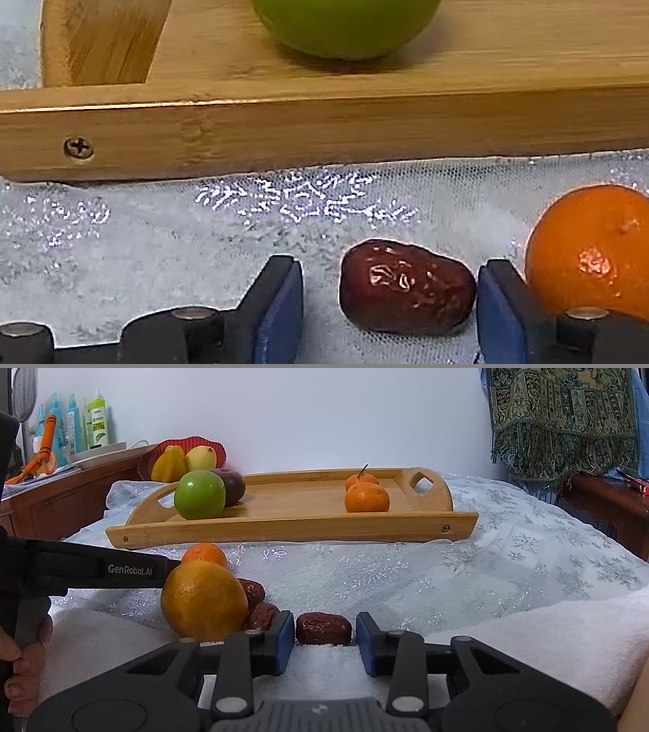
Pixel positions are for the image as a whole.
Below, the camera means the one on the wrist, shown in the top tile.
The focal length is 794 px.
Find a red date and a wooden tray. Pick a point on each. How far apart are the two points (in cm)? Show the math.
Red date: at (406, 302), depth ≈ 15.1 cm
Wooden tray: at (507, 121), depth ≈ 20.4 cm
Offset in the image plane ≈ 4.3 cm
Depth offset = 20.4 − 15.1 = 5.3 cm
Total distance = √(offset in the image plane² + depth offset²) = √(4.3² + 5.3²) = 6.8 cm
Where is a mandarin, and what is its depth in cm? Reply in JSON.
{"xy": [607, 258], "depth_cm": 15.7}
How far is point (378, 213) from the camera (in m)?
0.194
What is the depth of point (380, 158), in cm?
20.5
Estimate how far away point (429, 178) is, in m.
0.203
